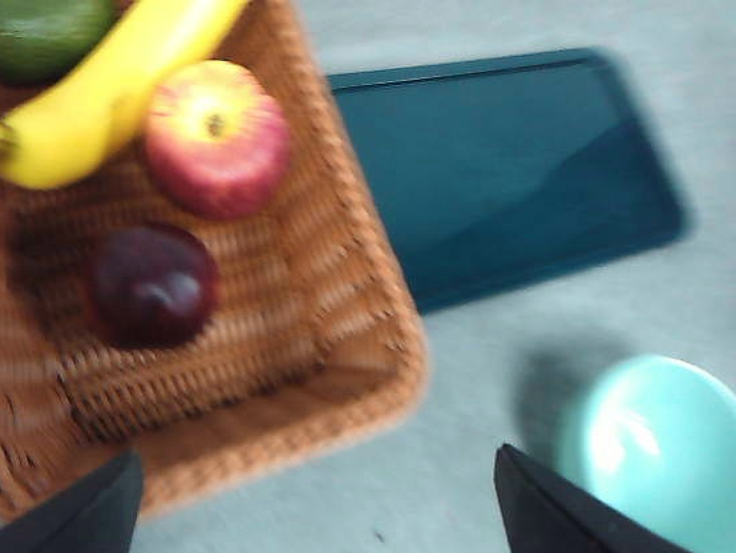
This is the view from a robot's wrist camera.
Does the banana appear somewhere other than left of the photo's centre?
no
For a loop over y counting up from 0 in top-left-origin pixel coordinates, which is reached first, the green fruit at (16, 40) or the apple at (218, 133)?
the green fruit
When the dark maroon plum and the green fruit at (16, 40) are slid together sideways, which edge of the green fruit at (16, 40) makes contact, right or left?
right
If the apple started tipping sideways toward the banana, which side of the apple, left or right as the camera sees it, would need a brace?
left
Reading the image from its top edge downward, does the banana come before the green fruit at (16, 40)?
no
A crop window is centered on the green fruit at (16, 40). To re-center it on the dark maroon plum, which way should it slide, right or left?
right
